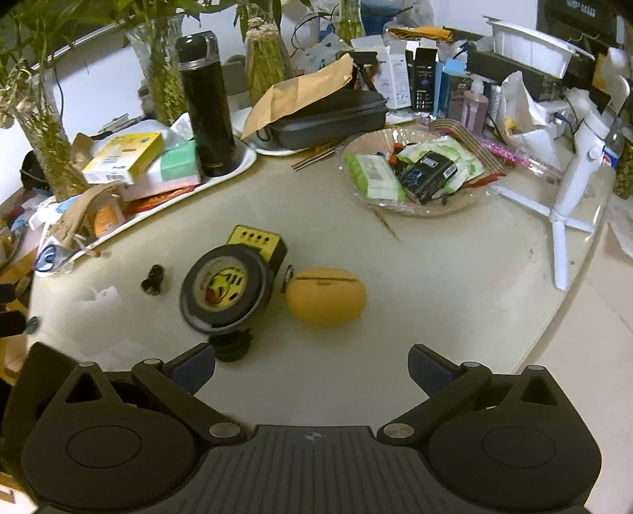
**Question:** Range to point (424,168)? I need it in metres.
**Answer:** 0.354

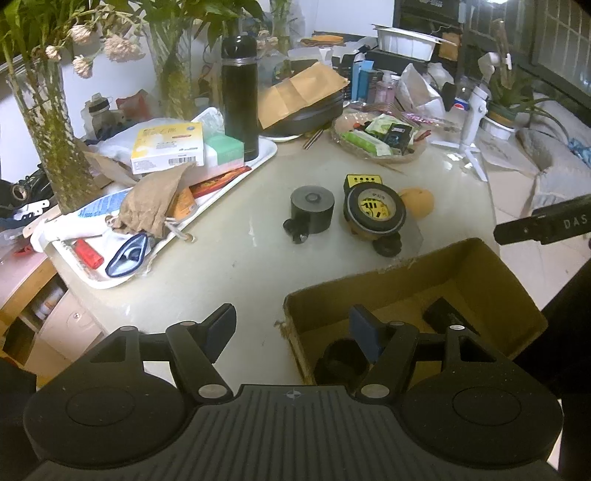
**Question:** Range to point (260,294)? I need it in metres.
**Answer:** 0.307

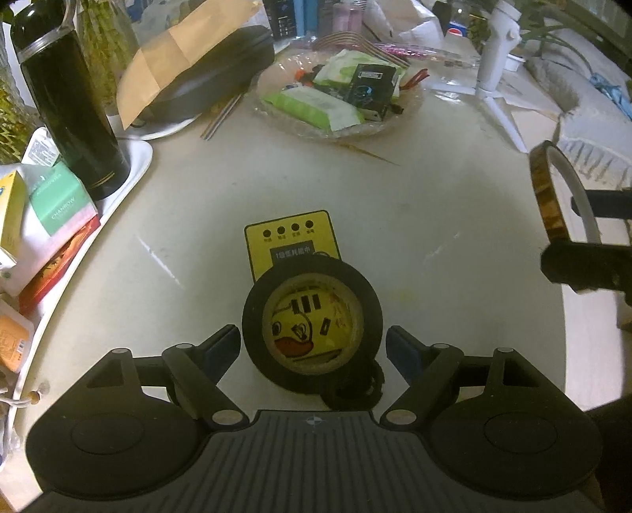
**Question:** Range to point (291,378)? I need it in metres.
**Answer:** 0.140

